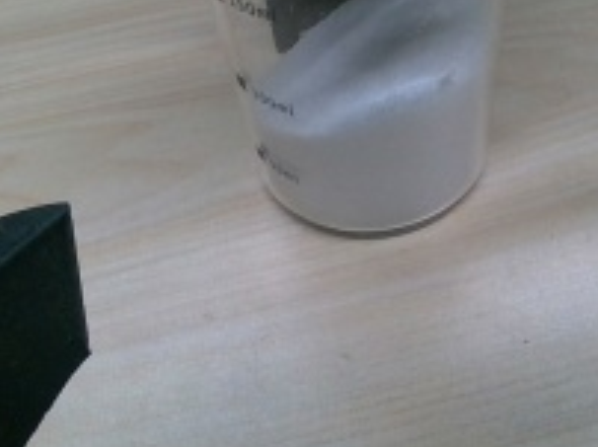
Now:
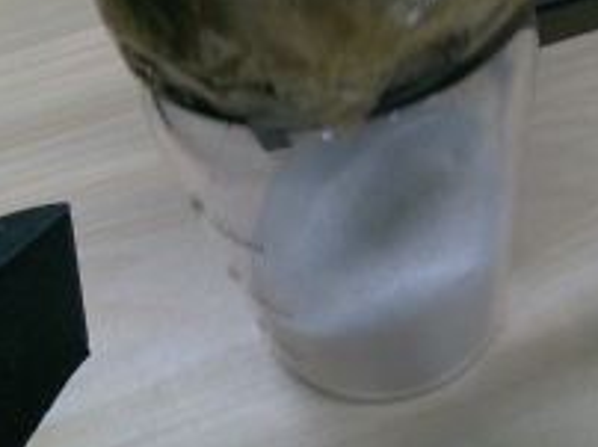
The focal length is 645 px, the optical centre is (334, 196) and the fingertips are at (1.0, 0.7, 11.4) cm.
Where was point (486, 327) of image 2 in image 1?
[465, 177]
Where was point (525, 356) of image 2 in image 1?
[499, 209]
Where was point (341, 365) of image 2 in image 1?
[332, 188]
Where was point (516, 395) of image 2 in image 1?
[488, 237]
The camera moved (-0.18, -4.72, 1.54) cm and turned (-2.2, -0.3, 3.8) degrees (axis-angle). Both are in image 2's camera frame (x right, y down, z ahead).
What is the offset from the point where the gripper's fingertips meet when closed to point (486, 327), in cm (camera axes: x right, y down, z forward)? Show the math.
In image 1: (465, 177)
Lens distortion: small
Without the rotation = (465, 177) rotated by (2.2, 0.3, -3.8) degrees = (466, 143)
Disparity in y = 143 - 327 = -184 px
Pixels from centre = 143 - 196 = -53 px
Depth = (focal length * move down - pixels from centre * move ahead) / disparity = (645 * (-4.72) - (-53) * 1.54) / (-184) = (-3044.4 - (-81.62)) / (-184) = -2962.78 / (-184) = 16.1 cm
Right of the camera = (x - centre x) * depth / focal length = (486 - 334) * 16.1 / 645 = 3.8 cm
Down from the camera = (y - centre y) * depth / focal length = (327 - 196) * 16.1 / 645 = 3.3 cm
From the fingertips = (right, down, depth) - fingertips = (3.8, 3.3, 16.1) - (1.0, 0.7, 11.4) = (2.8, 2.6, 4.7) cm
Between the fingers? no
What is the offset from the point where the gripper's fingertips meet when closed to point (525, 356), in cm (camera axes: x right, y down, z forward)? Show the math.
In image 1: (499, 209)
Lens distortion: small
Without the rotation = (499, 209) rotated by (2.2, 0.3, -3.8) degrees = (502, 173)
Disparity in y = 173 - 356 = -183 px
Pixels from centre = 173 - 196 = -23 px
Depth = (focal length * move down - pixels from centre * move ahead) / disparity = (645 * (-4.72) - (-23) * 1.54) / (-183) = (-3044.4 - (-35.42)) / (-183) = -3008.98 / (-183) = 16.4 cm
Right of the camera = (x - centre x) * depth / focal length = (525 - 334) * 16.4 / 645 = 4.9 cm
Down from the camera = (y - centre y) * depth / focal length = (356 - 196) * 16.4 / 645 = 4.1 cm
From the fingertips = (right, down, depth) - fingertips = (4.9, 4.1, 16.4) - (1.0, 0.7, 11.4) = (3.9, 3.4, 5.0) cm
Between the fingers? no
